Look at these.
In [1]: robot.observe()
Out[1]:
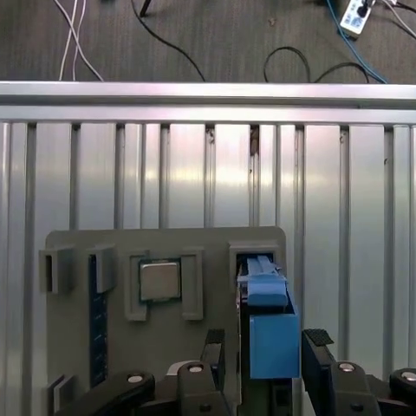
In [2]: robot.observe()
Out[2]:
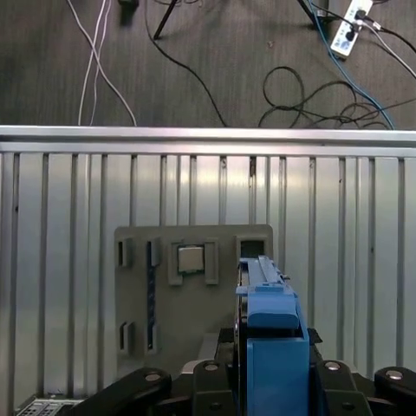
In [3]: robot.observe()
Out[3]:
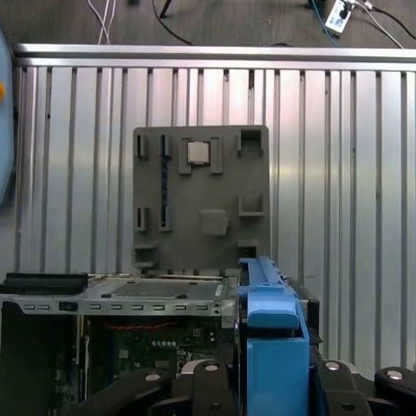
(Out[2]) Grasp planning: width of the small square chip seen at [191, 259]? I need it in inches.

1.3

